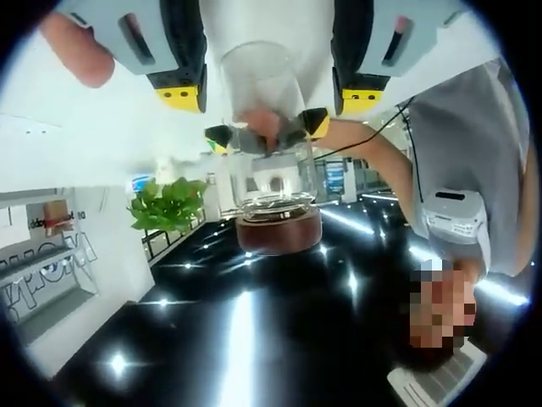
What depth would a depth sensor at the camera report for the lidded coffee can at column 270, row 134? around 0.4 ft
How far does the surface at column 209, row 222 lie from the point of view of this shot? around 20.3 ft
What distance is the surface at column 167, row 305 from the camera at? around 8.2 ft
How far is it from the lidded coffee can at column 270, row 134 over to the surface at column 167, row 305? around 11.7 ft
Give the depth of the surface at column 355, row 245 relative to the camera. around 12.4 ft
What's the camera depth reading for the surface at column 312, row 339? around 5.6 ft
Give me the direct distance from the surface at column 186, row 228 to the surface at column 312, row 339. around 7.1 ft
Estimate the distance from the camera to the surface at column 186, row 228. around 2.3 ft
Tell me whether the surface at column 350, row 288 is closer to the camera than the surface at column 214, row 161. no
